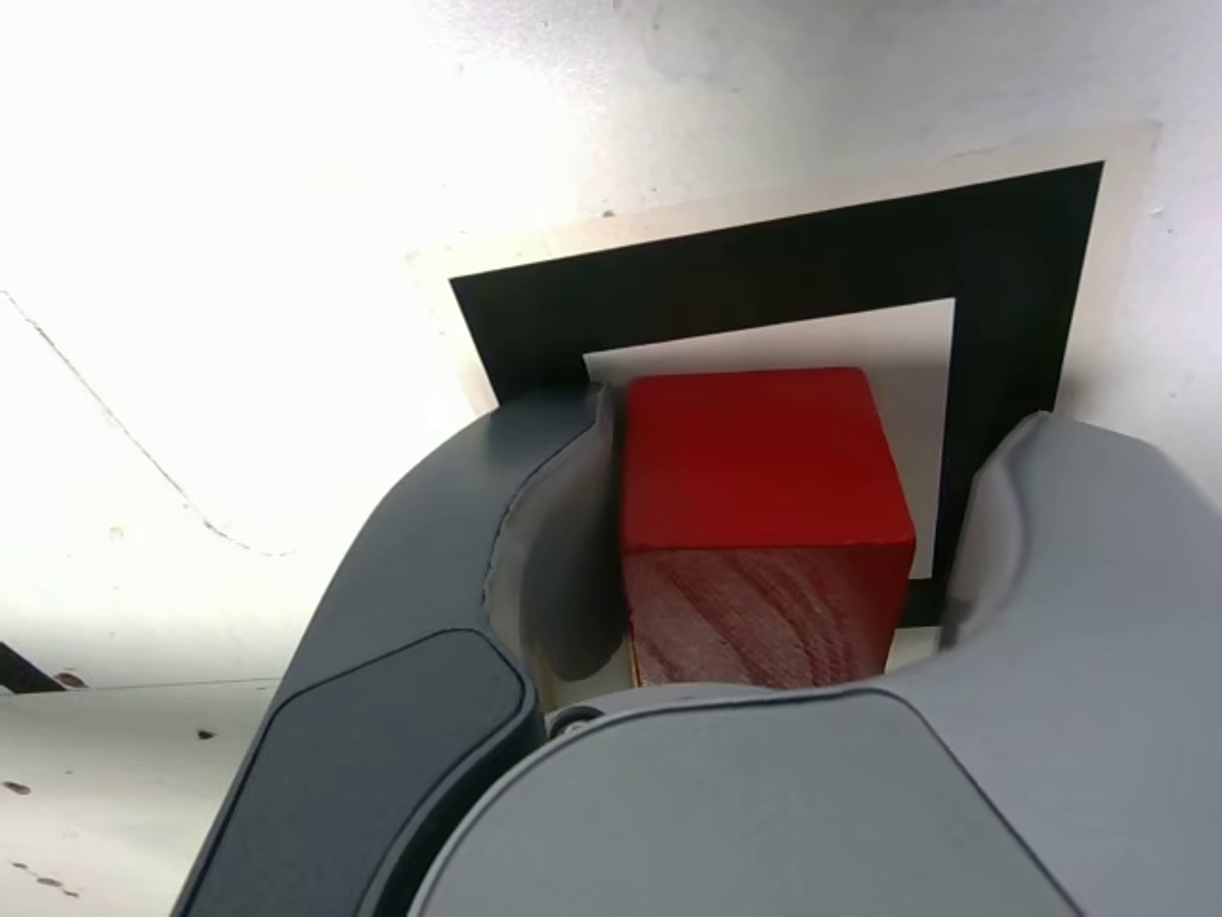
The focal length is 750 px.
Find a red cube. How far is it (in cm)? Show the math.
Position in the image: (770, 539)
Opposite edges: (623, 528), (911, 528)
Size in the image = 911 - 623 = 288 px
Actual size ≈ 4.0 cm
Distance = focal length * actual size / size in the image = 750 * 4.0 / 288 = 10.4 cm
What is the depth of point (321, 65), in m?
0.101
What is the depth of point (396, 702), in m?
0.069
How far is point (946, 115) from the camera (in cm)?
9.9
